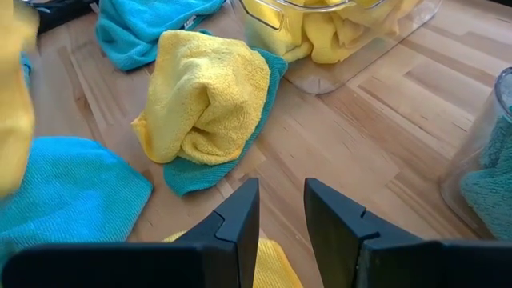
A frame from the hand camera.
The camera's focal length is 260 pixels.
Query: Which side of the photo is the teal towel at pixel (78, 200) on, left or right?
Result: left
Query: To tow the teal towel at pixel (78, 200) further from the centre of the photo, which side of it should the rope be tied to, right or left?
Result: left
